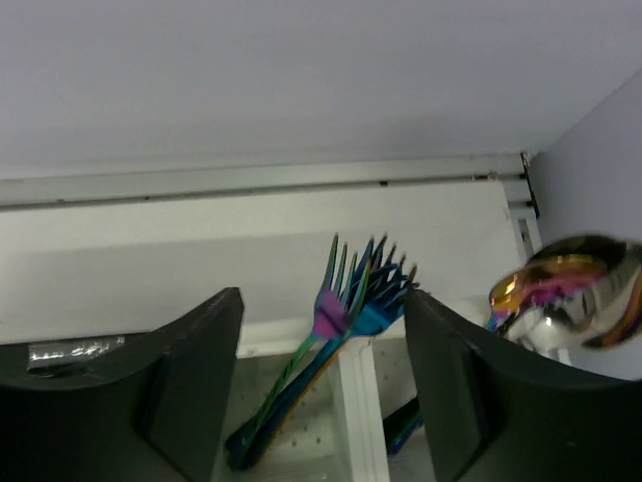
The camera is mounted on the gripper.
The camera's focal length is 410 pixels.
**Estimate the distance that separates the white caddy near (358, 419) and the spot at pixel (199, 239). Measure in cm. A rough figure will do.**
Around 21 cm, point to point.

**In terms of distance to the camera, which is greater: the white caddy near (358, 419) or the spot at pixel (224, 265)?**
The spot at pixel (224, 265) is the more distant one.

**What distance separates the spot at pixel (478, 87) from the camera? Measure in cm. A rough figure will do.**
Approximately 30 cm.

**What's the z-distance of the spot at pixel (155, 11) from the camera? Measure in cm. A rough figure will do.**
Somewhere near 21 cm.

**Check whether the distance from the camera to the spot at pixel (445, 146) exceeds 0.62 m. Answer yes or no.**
No

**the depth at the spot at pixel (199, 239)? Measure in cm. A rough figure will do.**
Roughly 35 cm from the viewpoint.

